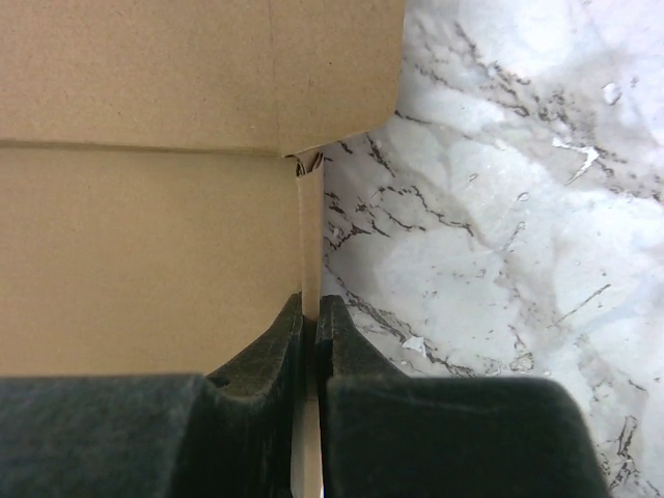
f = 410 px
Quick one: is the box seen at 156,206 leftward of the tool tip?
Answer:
Yes
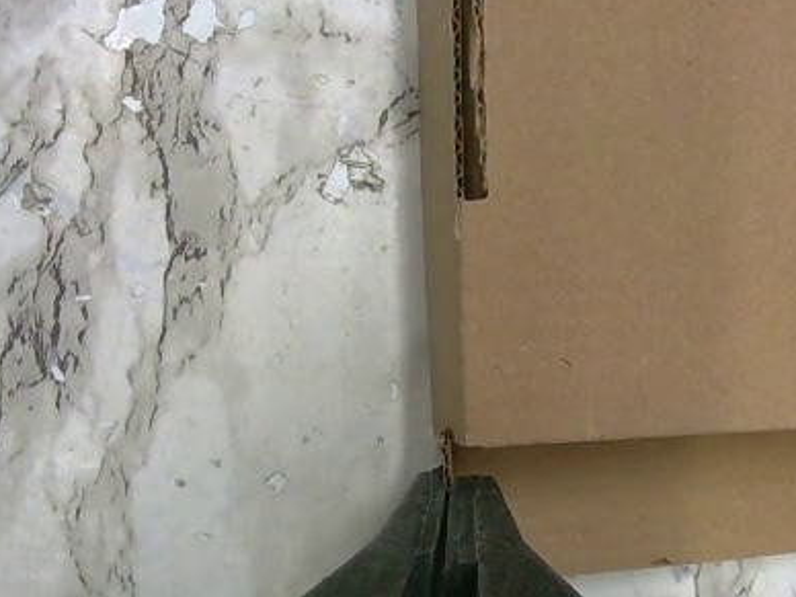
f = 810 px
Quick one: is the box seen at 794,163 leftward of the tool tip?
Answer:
No
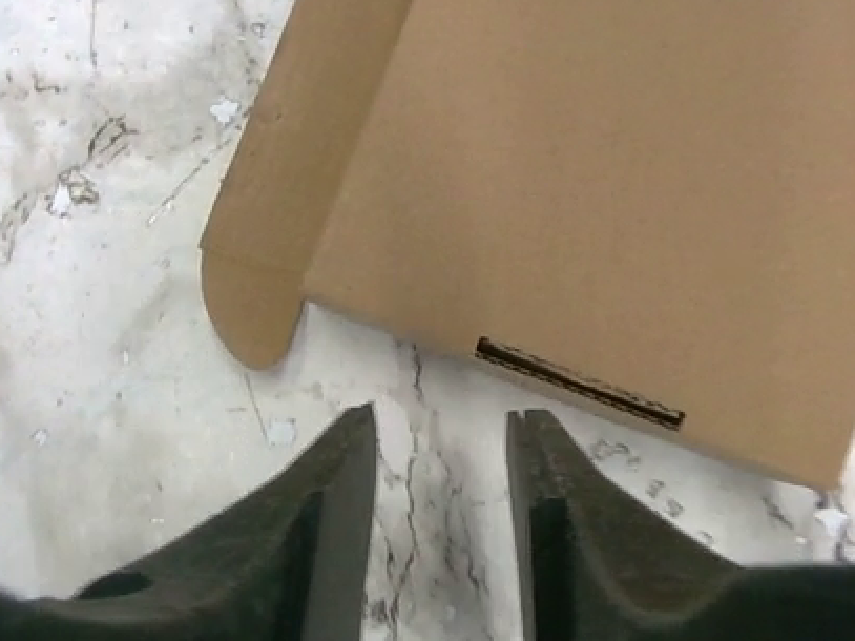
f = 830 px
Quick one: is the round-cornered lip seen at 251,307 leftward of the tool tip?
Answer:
Yes
